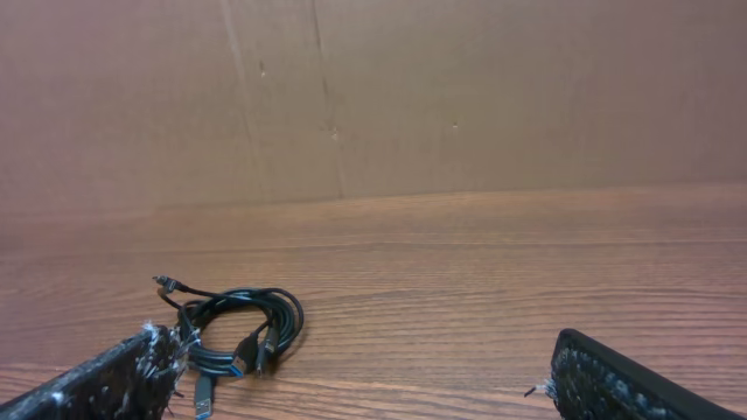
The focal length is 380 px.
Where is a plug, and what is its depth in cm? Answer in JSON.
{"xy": [245, 354], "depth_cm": 32.1}
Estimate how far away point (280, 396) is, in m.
0.31
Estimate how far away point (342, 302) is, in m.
0.41
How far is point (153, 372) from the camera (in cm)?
8.3
